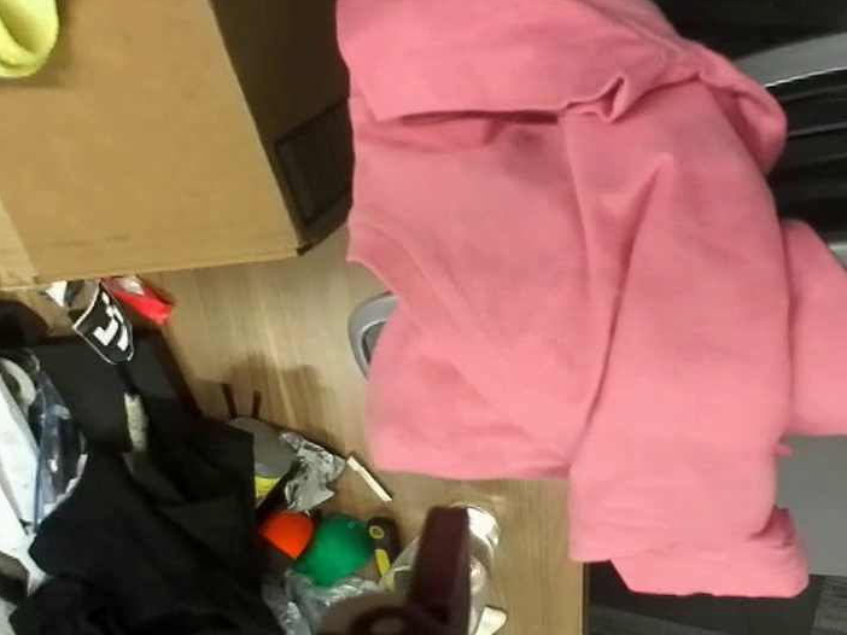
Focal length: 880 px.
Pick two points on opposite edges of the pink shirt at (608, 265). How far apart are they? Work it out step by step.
True size ≈ 16.0 cm
Opposite edges: (370, 442), (784, 135)
Size in the image = √((784 − 370)² + (442 − 135)²) = 515 px
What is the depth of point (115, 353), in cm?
82.0
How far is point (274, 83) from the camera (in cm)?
36.6
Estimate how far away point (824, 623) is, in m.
1.752
